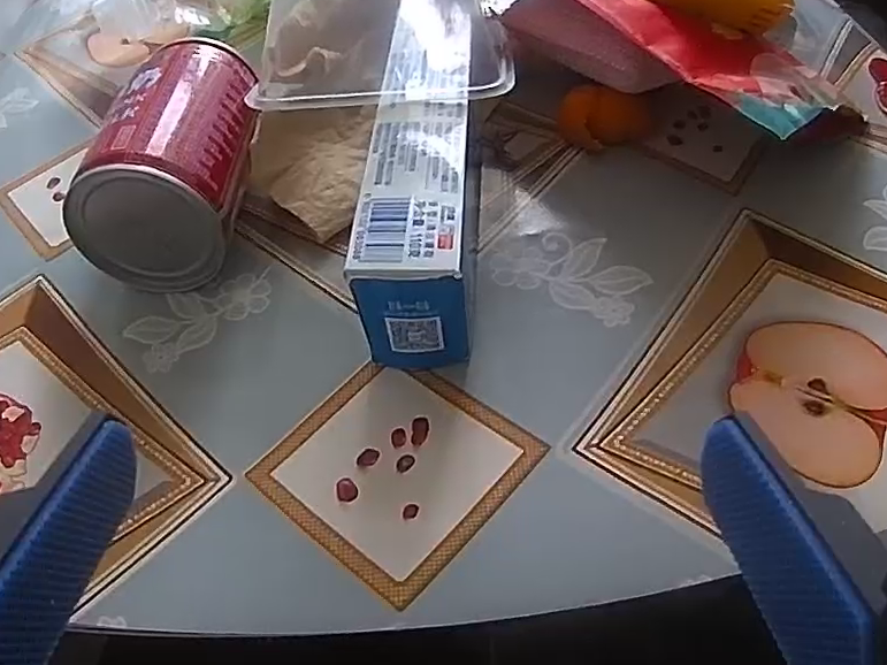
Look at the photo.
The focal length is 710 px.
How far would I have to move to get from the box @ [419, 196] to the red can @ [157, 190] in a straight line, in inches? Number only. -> 3.5
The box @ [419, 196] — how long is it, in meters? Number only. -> 0.093
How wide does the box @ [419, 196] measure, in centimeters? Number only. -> 3.6
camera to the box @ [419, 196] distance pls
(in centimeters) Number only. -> 21.9
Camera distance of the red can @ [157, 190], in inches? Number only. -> 8.9
